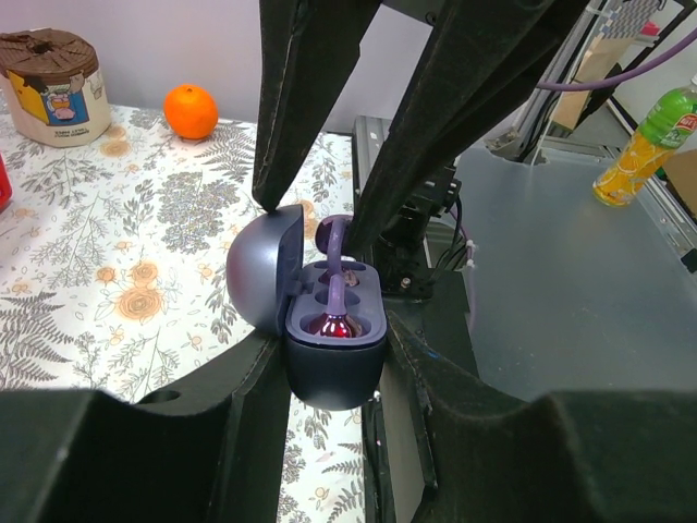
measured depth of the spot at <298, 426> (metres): 0.39
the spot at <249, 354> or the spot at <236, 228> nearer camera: spot at <249, 354>
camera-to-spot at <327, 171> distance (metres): 0.65
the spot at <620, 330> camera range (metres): 0.53
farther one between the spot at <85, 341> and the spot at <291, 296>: spot at <85, 341>
